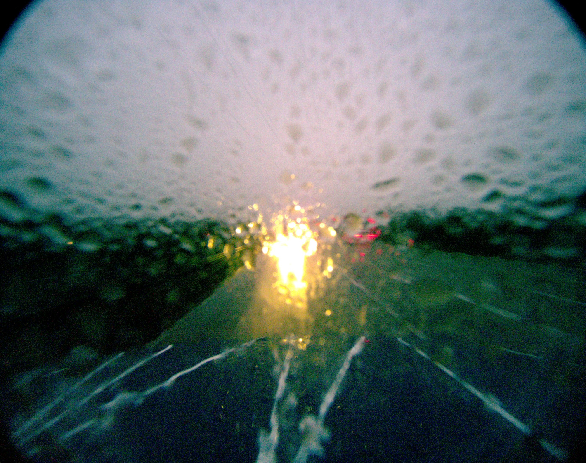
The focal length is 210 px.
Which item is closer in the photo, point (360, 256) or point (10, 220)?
point (360, 256)

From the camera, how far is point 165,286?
5.01 meters

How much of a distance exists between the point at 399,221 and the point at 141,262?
64784 mm

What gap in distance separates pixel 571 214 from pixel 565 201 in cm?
290

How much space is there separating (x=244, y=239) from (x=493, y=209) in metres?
50.8

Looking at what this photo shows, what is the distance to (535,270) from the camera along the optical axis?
7.35 metres

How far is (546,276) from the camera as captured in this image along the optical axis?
6.49 m

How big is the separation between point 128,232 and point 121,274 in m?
45.6

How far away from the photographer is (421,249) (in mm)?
14955

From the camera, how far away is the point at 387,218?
2336 inches

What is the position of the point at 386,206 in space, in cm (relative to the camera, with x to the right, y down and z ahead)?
(2547, -735, 5665)

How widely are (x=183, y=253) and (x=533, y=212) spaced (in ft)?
163

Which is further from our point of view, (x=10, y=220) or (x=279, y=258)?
(x=10, y=220)

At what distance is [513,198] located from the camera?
40.7 meters

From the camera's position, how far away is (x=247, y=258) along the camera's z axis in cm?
1282

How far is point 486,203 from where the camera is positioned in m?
45.7

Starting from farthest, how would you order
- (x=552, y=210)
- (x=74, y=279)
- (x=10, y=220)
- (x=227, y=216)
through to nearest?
(x=10, y=220) > (x=552, y=210) > (x=227, y=216) > (x=74, y=279)

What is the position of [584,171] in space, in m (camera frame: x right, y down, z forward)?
(2.24, -0.48, 1.59)

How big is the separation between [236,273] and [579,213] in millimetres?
45204

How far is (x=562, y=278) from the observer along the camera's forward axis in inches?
247

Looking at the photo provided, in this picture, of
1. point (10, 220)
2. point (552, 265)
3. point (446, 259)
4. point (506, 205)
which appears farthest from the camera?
point (10, 220)

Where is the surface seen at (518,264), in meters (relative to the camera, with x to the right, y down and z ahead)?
(9.22, 1.27, 8.45)

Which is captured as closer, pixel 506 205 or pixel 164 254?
pixel 164 254
